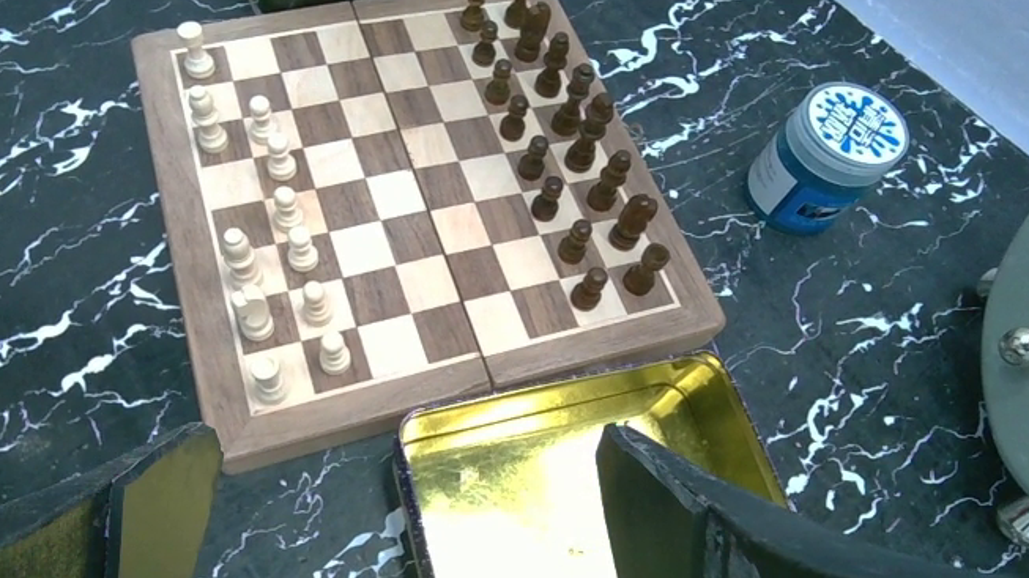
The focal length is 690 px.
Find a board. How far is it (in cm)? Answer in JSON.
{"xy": [445, 279], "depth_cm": 37.6}
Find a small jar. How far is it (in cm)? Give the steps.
Position in the image: (834, 150)
Edges: (785, 124), (862, 194)
Apparent size = √((862 - 785)² + (194 - 124)²) = 104 px
Real size ≈ 6.1 cm
Depth = focal length × real size / apparent size = 690 × 6.1 / 104 = 40.5 cm
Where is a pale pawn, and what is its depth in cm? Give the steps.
Position in the image: (199, 66)
Edges: (184, 22), (203, 77)
Apparent size = √((203 - 184)² + (77 - 22)²) = 58 px
Real size ≈ 3.2 cm
Depth = focal length × real size / apparent size = 690 × 3.2 / 58 = 38.1 cm
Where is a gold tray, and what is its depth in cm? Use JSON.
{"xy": [495, 460], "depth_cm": 35.9}
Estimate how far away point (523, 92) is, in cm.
43.9
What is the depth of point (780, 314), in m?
0.419
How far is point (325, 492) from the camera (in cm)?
34.9
